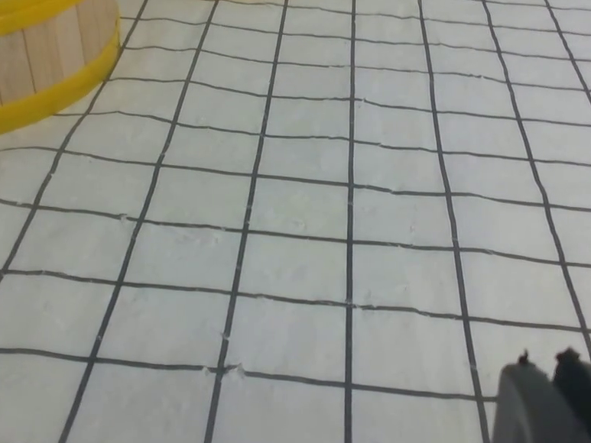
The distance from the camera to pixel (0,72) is 0.342 m.
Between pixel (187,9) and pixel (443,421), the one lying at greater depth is pixel (187,9).
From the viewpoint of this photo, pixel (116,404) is 0.241 m away.
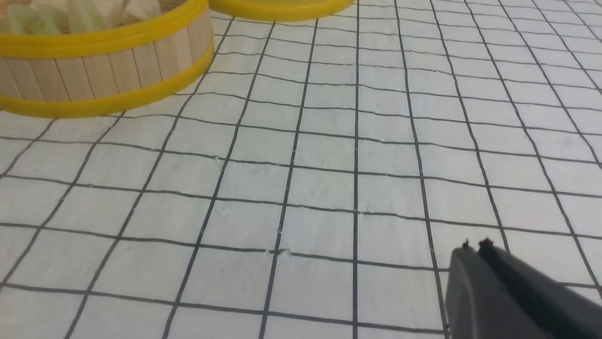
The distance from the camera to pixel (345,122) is 0.359 m.
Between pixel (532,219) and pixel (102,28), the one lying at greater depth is pixel (102,28).
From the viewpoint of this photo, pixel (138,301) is 0.230 m away.
